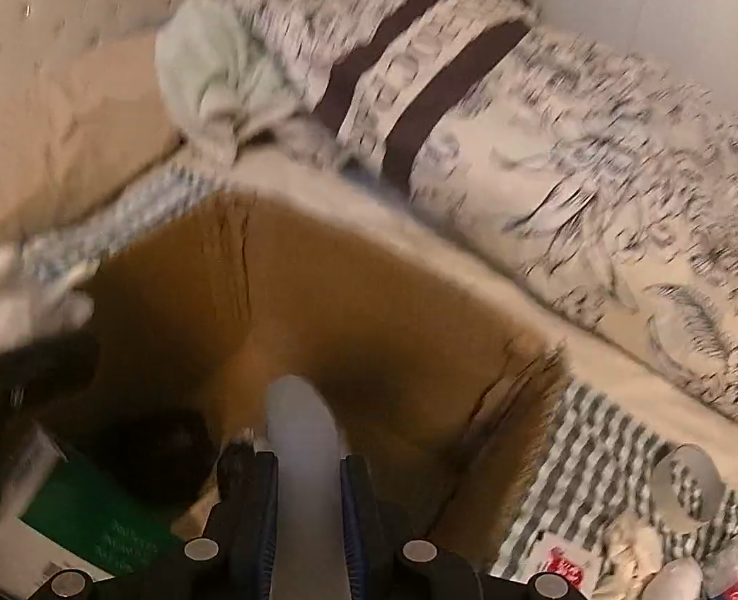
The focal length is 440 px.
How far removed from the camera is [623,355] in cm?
42.7

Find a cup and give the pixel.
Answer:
(688,481)

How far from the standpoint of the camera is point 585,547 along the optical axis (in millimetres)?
270

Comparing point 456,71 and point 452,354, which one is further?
point 456,71

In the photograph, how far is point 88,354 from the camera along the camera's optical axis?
11.2 centimetres

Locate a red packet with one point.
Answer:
[564, 565]

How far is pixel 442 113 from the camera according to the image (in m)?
0.41

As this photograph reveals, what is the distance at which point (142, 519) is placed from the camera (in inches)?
6.67

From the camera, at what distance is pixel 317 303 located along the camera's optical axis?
27.8 cm

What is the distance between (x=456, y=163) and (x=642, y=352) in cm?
27.6

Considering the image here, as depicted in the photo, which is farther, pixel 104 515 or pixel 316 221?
pixel 316 221

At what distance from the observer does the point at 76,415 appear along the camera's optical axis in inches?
8.43

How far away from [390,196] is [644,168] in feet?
1.05

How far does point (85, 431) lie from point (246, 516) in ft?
0.70

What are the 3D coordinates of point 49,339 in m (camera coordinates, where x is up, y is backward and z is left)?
(-0.009, -0.099, 0.090)

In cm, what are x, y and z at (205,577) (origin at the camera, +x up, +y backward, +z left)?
(-4.8, -6.1, 2.8)

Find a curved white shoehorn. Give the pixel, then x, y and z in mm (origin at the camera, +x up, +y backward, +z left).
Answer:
(309, 529), at (-60, -103, 15)

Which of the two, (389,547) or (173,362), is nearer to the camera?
(389,547)

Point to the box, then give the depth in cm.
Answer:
(380, 318), 25.3 cm

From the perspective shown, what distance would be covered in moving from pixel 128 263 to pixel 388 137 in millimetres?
299

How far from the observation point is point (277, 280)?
0.29m
